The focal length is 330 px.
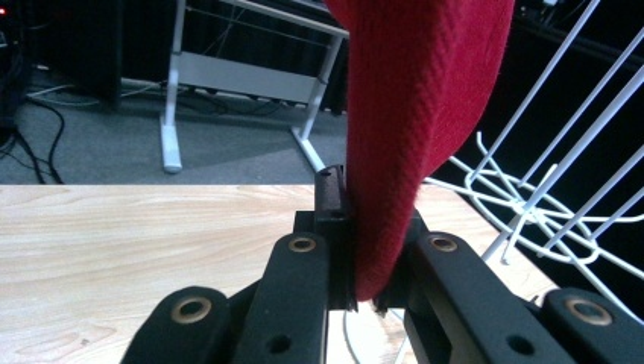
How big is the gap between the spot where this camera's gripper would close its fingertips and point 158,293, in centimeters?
27.2

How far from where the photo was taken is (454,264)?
67mm

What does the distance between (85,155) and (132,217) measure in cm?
114.8

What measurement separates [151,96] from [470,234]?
1.783 metres

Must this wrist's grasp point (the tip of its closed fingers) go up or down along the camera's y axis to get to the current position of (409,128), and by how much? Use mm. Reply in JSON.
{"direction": "up", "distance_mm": 16}

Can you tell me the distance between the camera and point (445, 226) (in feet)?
1.926

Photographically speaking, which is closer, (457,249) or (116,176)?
(457,249)

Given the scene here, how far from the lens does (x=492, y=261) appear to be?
1.801 feet

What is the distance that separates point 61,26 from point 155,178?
790mm

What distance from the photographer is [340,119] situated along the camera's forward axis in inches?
96.14

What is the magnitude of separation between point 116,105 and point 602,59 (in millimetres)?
1833

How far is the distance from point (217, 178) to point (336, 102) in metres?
1.261

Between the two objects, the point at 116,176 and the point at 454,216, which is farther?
the point at 116,176

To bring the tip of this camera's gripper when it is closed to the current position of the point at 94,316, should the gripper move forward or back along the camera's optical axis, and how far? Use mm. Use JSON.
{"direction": "forward", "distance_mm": 160}

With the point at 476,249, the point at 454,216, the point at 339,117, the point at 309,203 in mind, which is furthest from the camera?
the point at 339,117

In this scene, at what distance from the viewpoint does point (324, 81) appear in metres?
1.747

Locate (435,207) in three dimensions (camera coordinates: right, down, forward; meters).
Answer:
(0.220, 0.049, 0.631)

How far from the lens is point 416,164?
63 mm

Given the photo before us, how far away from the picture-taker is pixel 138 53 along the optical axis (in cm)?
169.6

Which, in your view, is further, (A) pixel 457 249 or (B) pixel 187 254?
(B) pixel 187 254

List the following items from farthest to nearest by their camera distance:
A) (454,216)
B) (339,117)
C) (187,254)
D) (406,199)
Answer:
(339,117)
(454,216)
(187,254)
(406,199)

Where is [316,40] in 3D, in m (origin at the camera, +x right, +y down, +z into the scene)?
(-0.023, -0.854, 1.979)

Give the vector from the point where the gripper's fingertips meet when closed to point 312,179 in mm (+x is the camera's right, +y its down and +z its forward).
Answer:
(-52, -16, 1545)

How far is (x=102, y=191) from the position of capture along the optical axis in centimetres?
38.3

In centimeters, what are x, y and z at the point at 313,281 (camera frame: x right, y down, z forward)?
(-0.1, 1.9, 6.3)

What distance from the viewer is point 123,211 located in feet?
1.213

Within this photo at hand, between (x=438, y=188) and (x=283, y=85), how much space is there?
1.224m
